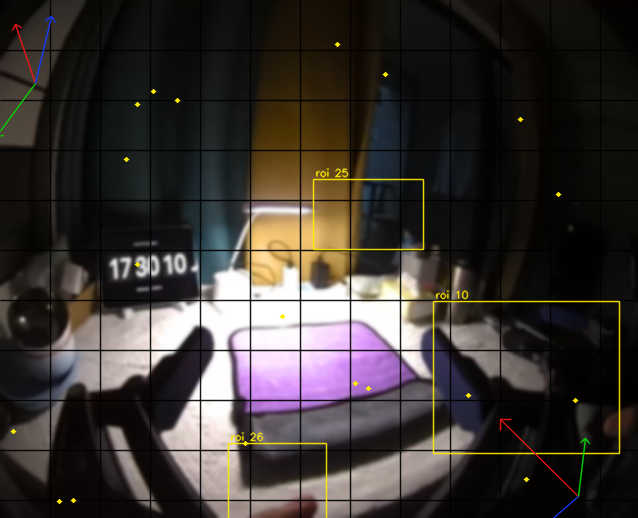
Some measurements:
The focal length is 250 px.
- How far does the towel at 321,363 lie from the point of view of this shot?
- 0.406 m
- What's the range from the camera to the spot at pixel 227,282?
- 0.541 m
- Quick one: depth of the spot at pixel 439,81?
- 1.209 m
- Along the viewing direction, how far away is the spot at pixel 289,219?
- 0.632 m
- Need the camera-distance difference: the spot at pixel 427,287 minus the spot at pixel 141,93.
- 0.331 m
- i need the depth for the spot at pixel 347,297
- 0.693 m
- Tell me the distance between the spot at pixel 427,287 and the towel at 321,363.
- 0.466 m
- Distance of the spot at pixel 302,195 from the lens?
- 0.611 m
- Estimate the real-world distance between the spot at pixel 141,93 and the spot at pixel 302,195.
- 0.511 m
